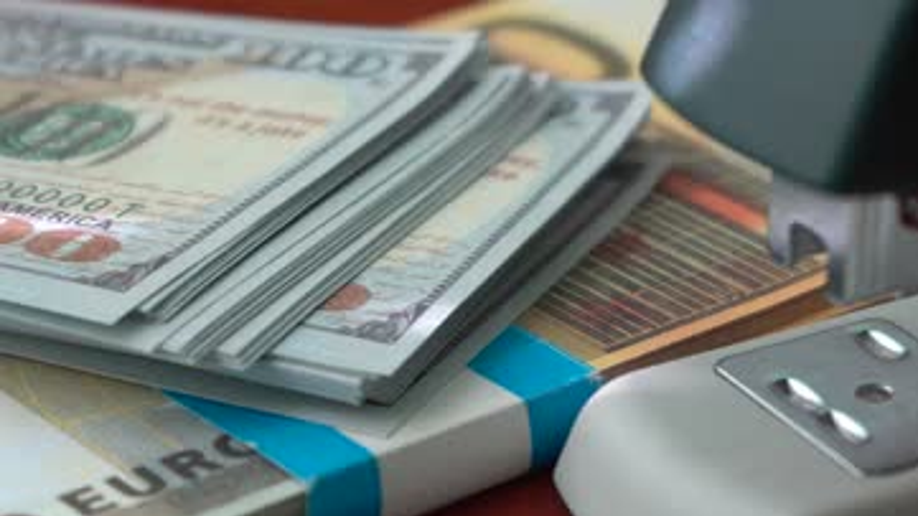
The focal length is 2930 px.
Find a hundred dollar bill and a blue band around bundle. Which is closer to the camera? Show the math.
Hundred dollar bill: at (464, 245), depth ≈ 33.8 cm
Blue band around bundle: at (311, 466), depth ≈ 30.2 cm
Compare the depths: 30.2 < 33.8
Closer: blue band around bundle
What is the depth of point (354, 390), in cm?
30.8
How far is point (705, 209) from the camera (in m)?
0.365
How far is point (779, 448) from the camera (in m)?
0.295
